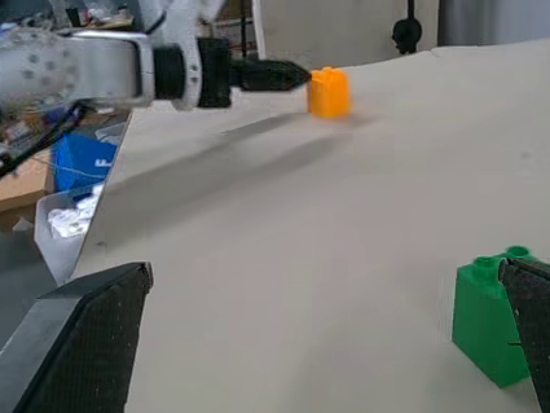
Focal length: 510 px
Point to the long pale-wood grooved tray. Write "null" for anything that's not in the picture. null
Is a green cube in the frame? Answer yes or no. Yes
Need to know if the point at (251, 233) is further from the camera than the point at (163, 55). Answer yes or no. No
